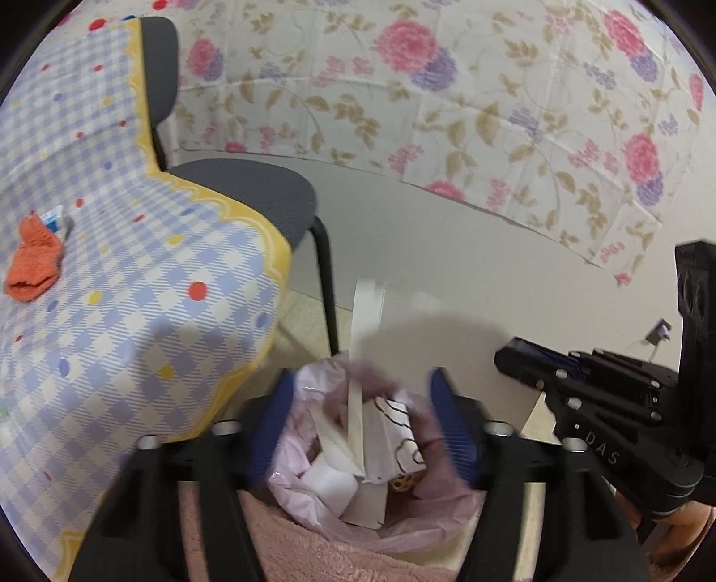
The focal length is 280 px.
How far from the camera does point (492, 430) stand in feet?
0.23

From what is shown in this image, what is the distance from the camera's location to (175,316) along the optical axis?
6.16 inches

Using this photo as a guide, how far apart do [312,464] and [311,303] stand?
53.9 cm

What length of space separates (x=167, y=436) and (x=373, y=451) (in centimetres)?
29.3

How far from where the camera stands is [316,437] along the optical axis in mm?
340

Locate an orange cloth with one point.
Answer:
(34, 260)

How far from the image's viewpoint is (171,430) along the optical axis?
150 millimetres

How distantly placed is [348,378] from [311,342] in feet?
1.24

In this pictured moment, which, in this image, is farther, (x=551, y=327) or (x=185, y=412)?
(x=551, y=327)

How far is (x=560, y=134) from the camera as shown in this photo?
31.9 cm

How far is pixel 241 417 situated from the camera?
3.10 inches

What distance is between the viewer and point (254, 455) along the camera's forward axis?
6.6 centimetres

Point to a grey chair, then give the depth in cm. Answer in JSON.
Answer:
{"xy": [242, 193], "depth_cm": 25.6}

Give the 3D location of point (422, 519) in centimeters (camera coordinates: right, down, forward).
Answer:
(7.9, 27.3, 26.8)

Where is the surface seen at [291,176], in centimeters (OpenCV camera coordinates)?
(-8.4, -15.5, 29.9)

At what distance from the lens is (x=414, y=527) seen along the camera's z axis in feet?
0.83

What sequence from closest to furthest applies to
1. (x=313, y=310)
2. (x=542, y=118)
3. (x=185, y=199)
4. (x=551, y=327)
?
1. (x=185, y=199)
2. (x=542, y=118)
3. (x=551, y=327)
4. (x=313, y=310)

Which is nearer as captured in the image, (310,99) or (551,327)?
(310,99)

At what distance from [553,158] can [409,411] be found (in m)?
0.51

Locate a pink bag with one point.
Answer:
(313, 484)
